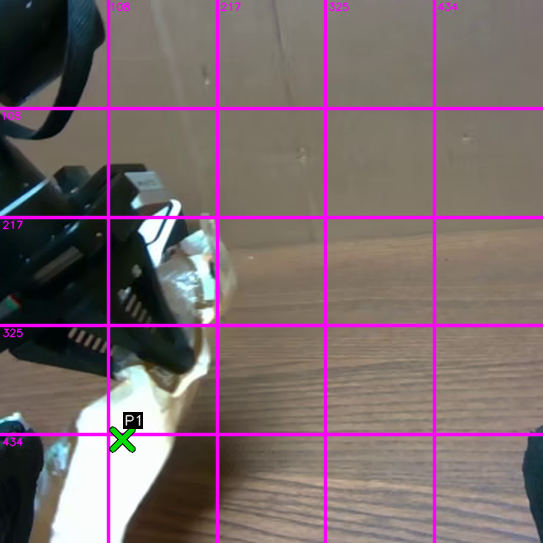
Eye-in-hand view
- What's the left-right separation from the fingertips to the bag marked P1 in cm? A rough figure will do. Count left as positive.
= 8
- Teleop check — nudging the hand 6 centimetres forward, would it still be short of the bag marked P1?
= Yes.
